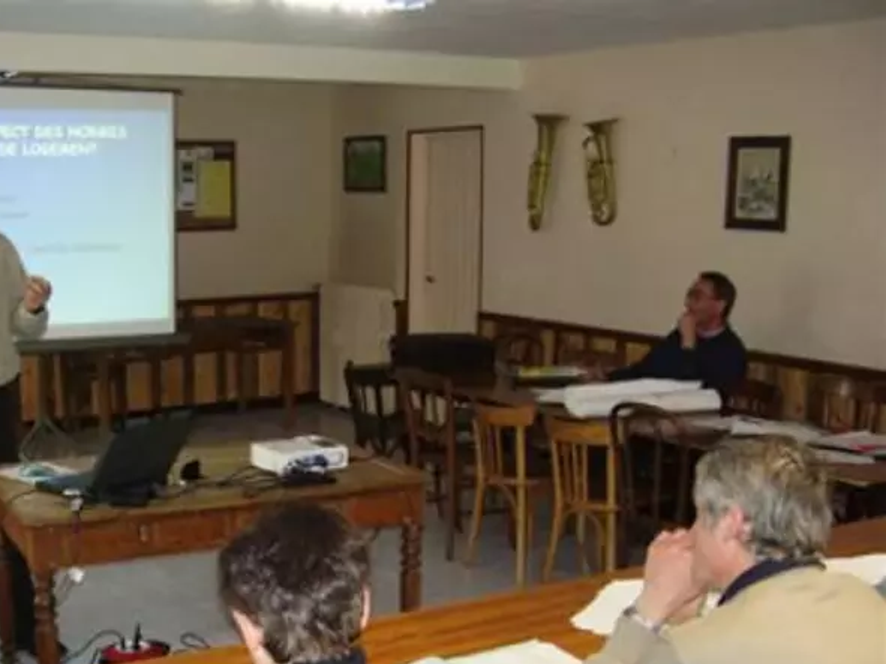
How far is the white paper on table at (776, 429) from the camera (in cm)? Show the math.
Opposite edges: (731, 424), (822, 435)
Real size ≈ 32.5 cm
Size in pixels = √((822 - 731)² + (435 - 424)²) = 92 px
Focal length ≈ 1350 px
Distance = focal length · real size / size in pixels = 1350 · 32.5 / 92 = 476.9 cm
